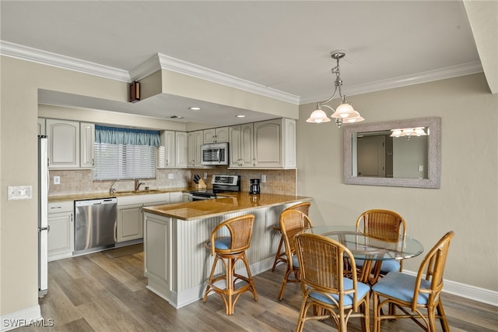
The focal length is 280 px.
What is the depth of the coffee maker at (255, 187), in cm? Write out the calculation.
Endpoints: (254, 178), (254, 194)
True span ≈ 27.4 cm
Span in pixels = 194 - 178 = 16 px
Depth = focal length × true span / span in pixels = 280 × 27.4 / 16 = 479.5 cm
